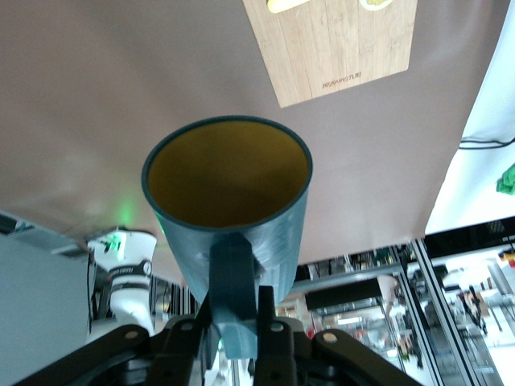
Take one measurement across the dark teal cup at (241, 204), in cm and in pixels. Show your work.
Actual span: about 10.8 cm
Opposite edges: (201, 120), (285, 296)
Apparent span = sqrt((285 - 201)^2 + (296 - 120)^2) = 195 px
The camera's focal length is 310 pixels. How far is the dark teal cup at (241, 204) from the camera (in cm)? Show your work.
Depth = focal length * actual span / apparent span = 310 * 10.8 / 195 = 17.2 cm
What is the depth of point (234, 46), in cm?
49.2
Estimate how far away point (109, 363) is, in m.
0.097
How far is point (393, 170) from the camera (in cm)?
88.1
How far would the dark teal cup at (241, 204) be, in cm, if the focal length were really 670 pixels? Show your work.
Depth = focal length * actual span / apparent span = 670 * 10.8 / 195 = 37.1 cm
